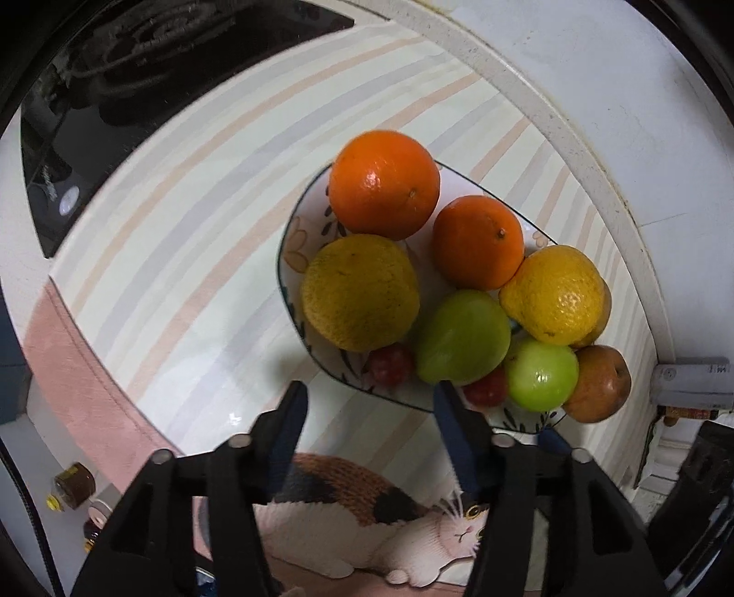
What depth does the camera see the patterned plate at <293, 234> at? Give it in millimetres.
Depth: 144 millimetres.
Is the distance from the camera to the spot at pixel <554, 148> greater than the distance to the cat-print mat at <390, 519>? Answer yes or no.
Yes.
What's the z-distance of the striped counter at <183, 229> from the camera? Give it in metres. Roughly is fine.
0.15 metres from the camera.
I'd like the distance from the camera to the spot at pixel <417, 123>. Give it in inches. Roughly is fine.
About 8 inches from the camera.
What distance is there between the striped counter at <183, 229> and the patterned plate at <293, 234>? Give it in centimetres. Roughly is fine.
That's roughly 8 centimetres.
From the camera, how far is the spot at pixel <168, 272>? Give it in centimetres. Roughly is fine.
Maybe 15 centimetres.
